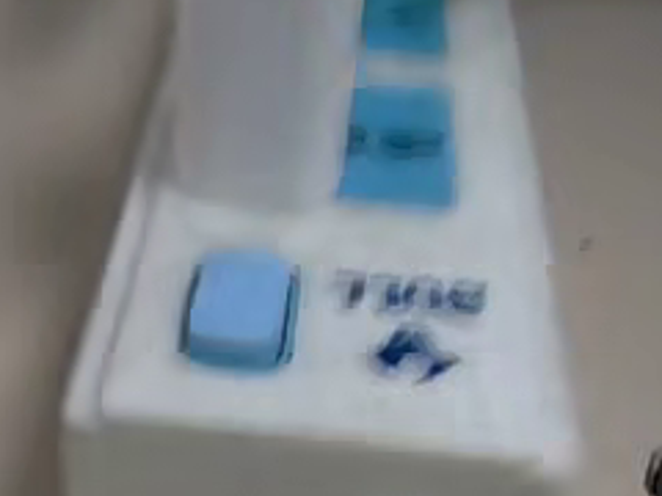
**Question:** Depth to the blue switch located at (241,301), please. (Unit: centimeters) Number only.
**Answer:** 12.6

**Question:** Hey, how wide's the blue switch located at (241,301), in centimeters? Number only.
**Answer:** 1.2

